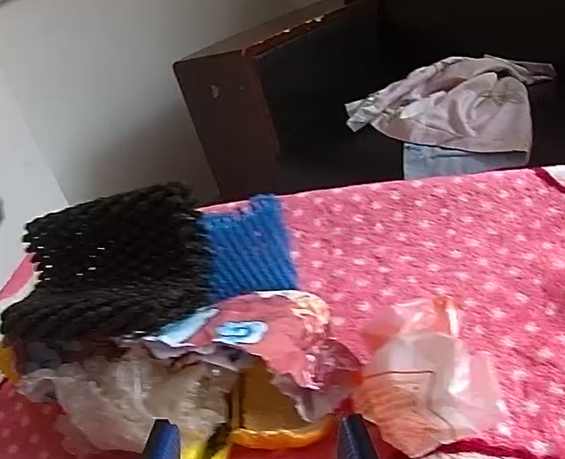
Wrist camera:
- What distance separates the foil wrapper at <254, 334> from the camera?
- about 0.190 m
- In terms of distance from the camera, does the pink polka-dot blanket at <543, 285> exceed the orange-white bag at <427, 375>? (Y/N)
- Y
- what depth is the surface at <458, 68> at
- about 0.818 m
- Say the depth of the surface at <165, 141>.
- about 1.330 m
- The surface at <213, 126> and the surface at <536, 196>: which one is nearer to the camera?
- the surface at <536, 196>
- Please report the distance between the lens and the surface at <425, 456>.
- about 0.187 m
- Quick one: depth of the surface at <453, 387>?
- about 0.162 m
